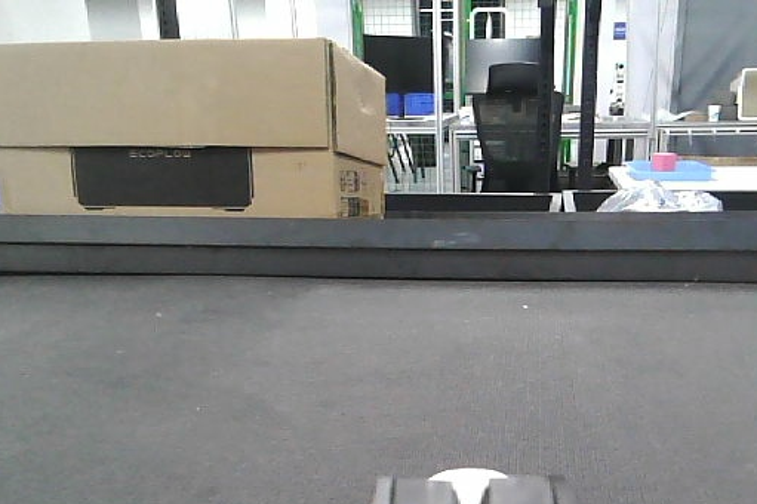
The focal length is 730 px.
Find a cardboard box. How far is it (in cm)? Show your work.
Pixel: (188, 126)
Edge pixels: (191, 40), (191, 214)
Size in the image = 214 - 40 = 174 px
Real size ≈ 22.5 cm
Distance = focal length · real size / size in the image = 730 · 22.5 / 174 = 94.4 cm
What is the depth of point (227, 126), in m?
0.960
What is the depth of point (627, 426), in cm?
54.5
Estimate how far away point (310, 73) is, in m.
0.920
